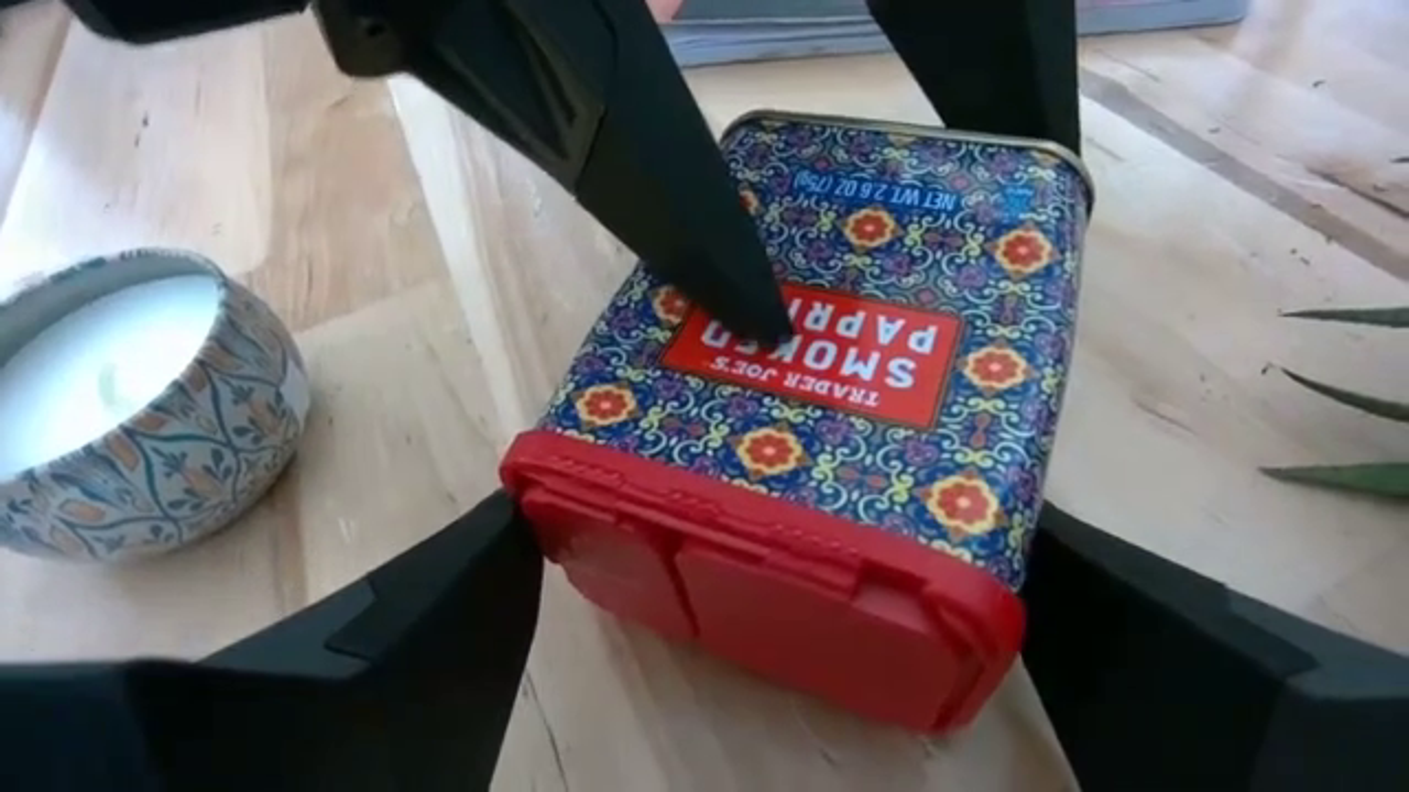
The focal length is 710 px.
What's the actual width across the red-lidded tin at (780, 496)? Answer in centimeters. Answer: 6.4 cm.
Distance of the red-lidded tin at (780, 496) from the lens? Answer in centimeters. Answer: 8.5 cm.
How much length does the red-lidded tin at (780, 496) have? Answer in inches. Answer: 3.6 in.
